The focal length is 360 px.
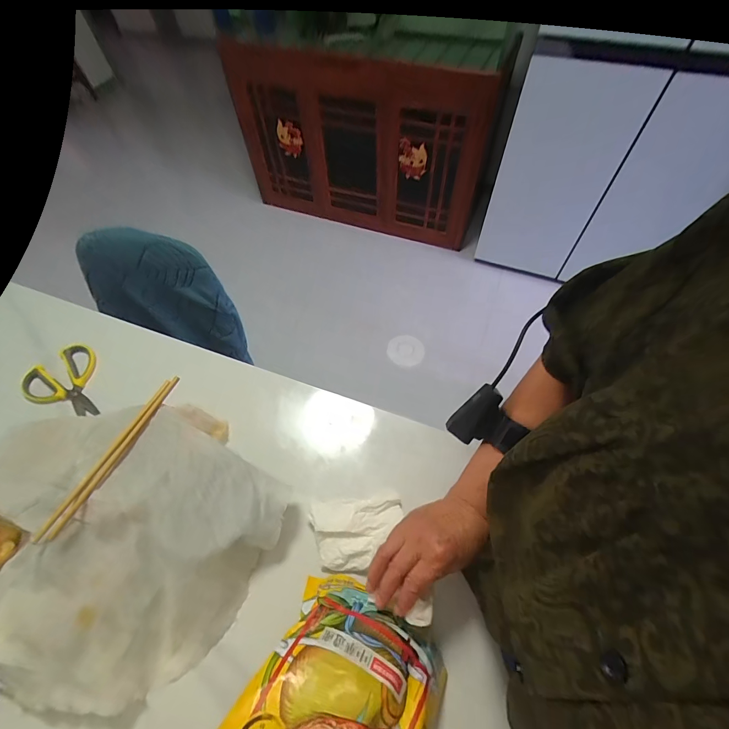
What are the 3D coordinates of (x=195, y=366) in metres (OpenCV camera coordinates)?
(-0.293, 0.003, 0.621)

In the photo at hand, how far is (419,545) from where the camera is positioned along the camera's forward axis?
36.3cm

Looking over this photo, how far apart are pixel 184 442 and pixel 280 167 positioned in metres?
1.61

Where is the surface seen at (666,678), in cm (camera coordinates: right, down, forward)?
(12.7, 13.2, 15.1)

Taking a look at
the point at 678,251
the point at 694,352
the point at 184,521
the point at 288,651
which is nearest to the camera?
the point at 694,352

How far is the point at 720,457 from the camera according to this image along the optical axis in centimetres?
15.4

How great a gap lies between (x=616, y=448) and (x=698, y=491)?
0.04 m

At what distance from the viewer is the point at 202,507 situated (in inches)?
17.35

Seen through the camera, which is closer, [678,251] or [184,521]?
[678,251]

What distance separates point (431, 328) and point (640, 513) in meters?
1.85

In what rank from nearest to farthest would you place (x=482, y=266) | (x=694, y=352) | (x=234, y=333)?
(x=694, y=352) < (x=234, y=333) < (x=482, y=266)

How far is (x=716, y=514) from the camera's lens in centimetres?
14.8

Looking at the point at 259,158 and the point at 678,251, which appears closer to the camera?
the point at 678,251

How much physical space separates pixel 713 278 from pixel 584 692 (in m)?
0.23

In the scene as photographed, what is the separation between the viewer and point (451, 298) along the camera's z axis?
1.79 m

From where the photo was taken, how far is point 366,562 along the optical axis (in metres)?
0.45

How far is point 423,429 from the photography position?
1.795 feet

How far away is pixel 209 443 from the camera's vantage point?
0.48 meters

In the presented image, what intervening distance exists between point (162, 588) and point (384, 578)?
10.61 inches

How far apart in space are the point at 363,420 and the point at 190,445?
0.804 ft

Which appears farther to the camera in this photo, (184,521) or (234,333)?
(234,333)

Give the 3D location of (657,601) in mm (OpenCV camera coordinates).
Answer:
(133, 107, 162)

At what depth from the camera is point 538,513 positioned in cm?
24.5
